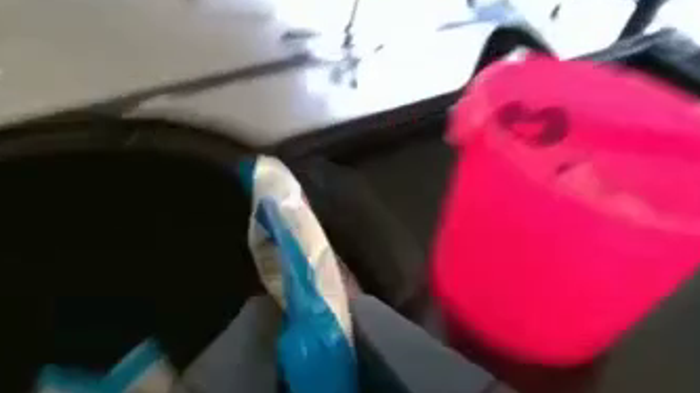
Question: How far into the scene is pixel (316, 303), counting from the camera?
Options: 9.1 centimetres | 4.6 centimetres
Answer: 9.1 centimetres

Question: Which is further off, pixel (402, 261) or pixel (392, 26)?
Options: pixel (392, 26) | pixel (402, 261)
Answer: pixel (392, 26)

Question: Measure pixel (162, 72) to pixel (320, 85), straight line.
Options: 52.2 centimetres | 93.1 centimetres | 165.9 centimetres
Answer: 52.2 centimetres

